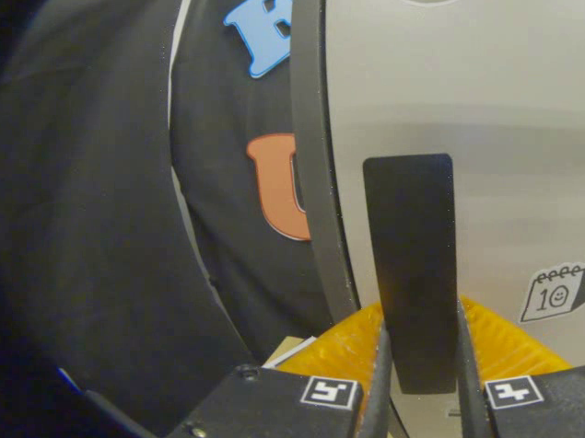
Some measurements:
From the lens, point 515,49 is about 8.8 cm away.
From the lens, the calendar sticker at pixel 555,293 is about 11.7 cm away.
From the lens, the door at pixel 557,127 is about 9.1 cm away.
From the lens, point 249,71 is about 75.9 cm away.
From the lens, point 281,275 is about 80.9 cm away.
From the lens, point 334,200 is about 15.1 cm away.
